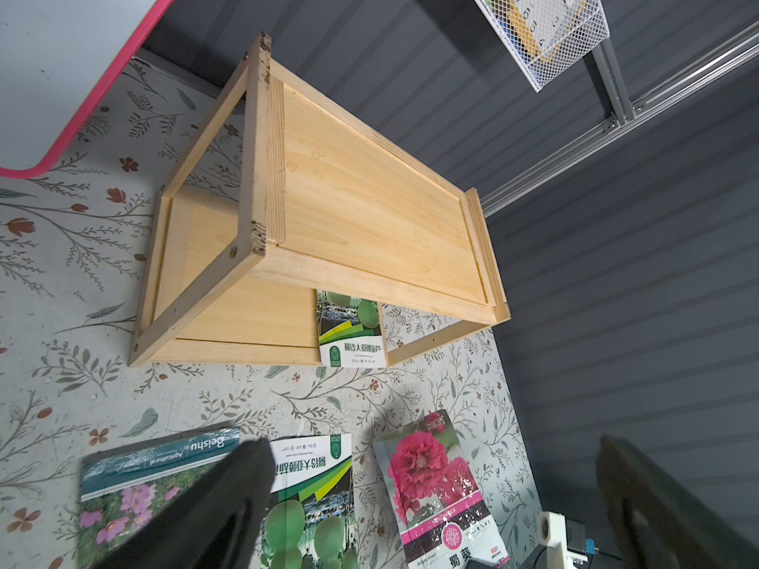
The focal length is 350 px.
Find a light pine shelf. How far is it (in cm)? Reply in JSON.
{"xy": [364, 193], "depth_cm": 29.9}
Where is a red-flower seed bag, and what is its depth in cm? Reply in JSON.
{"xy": [434, 486], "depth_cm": 43.1}
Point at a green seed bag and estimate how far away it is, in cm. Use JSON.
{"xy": [350, 331], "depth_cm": 47.4}
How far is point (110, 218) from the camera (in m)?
0.34
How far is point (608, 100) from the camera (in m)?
0.74
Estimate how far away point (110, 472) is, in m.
0.27
